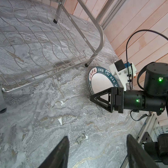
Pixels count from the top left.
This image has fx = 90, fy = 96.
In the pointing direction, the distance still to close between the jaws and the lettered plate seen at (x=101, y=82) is 13.6 in.
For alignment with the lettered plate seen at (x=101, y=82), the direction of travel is right.
